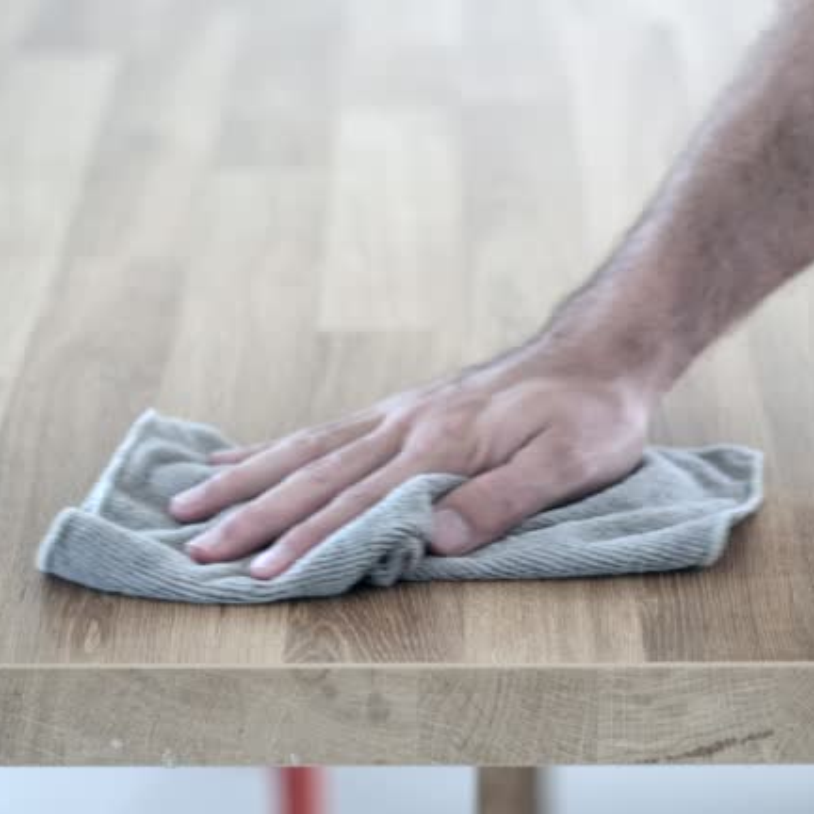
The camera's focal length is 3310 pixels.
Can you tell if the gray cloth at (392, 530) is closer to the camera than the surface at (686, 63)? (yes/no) Yes
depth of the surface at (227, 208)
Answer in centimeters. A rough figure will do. 158 centimeters from the camera.
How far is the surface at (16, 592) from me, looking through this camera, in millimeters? Depth: 1244 millimeters.
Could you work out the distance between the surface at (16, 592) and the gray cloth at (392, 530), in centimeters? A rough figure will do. 14 centimeters
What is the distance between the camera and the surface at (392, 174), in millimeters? 1626 millimeters from the camera.
